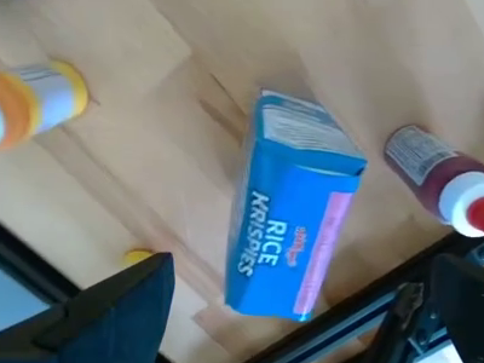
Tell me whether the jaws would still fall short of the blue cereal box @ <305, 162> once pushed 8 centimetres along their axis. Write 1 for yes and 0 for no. 0
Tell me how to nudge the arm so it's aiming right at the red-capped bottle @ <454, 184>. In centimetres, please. 7.4 centimetres to the right, then 0.1 centimetres up
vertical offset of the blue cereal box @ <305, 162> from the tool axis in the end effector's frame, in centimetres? 2.2 centimetres up
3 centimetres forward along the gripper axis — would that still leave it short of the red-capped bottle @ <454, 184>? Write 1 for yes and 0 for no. 1
